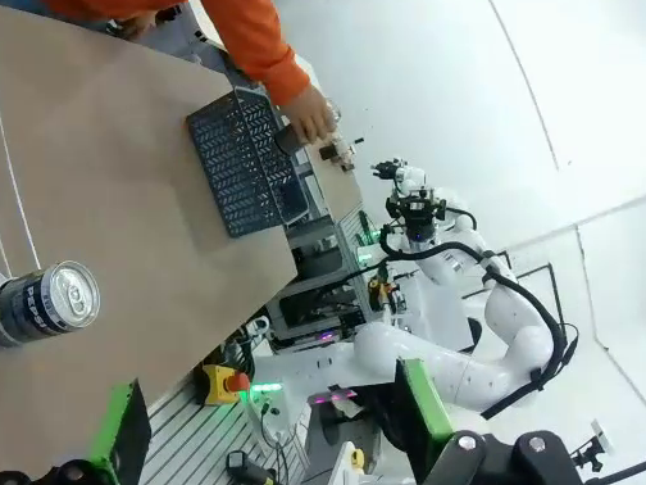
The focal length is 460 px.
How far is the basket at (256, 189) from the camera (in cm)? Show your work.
Real span: about 28.2 cm
Edge pixels: (223, 97), (272, 226)
Apparent span = sqrt((272 - 223)^2 + (226 - 97)^2) = 138 px
Depth = focal length * real span / apparent span = 460 * 28.2 / 138 = 94.0 cm
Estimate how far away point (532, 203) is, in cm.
371.1
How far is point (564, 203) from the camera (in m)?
3.56
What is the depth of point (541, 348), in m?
0.80
